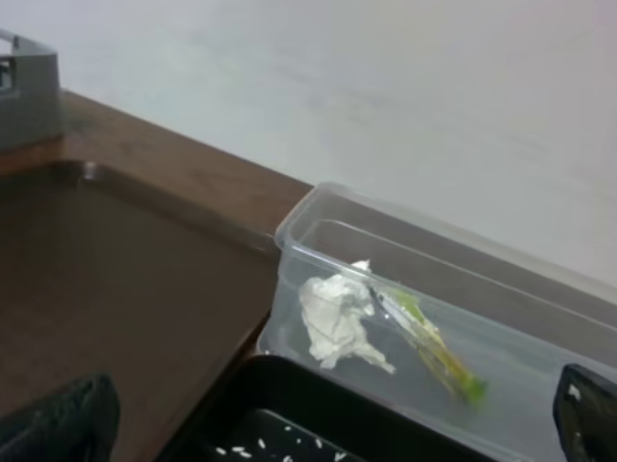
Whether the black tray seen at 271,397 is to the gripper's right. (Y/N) N
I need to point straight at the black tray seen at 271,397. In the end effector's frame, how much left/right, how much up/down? left: 3.7 cm, then down: 13.9 cm
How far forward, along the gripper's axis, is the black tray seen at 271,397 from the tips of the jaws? 14.9 cm
